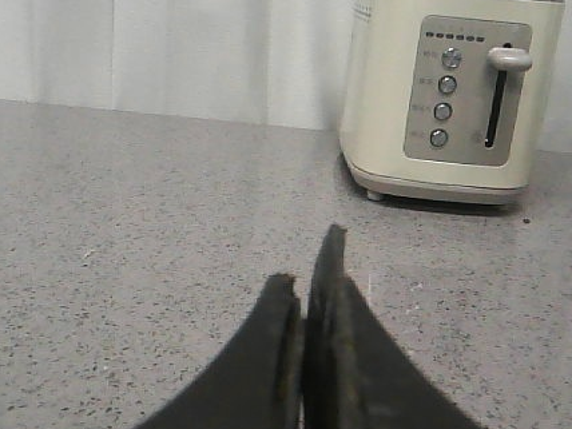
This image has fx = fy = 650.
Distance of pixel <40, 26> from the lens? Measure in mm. 744
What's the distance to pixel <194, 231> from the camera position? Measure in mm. 449
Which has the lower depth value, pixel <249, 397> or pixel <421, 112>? pixel <249, 397>
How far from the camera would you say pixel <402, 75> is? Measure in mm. 486
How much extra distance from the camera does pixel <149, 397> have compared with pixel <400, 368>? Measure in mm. 191
